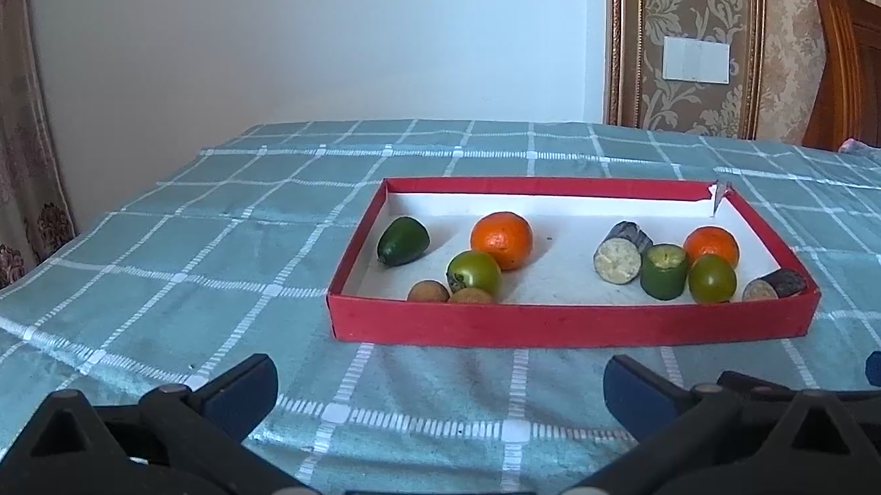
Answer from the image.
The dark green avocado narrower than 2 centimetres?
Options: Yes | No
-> No
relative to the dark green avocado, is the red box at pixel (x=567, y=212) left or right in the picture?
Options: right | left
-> right
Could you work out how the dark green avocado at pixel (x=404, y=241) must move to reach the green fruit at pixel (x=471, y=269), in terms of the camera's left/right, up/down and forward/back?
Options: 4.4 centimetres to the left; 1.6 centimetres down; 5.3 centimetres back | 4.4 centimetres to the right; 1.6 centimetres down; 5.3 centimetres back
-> 4.4 centimetres to the right; 1.6 centimetres down; 5.3 centimetres back
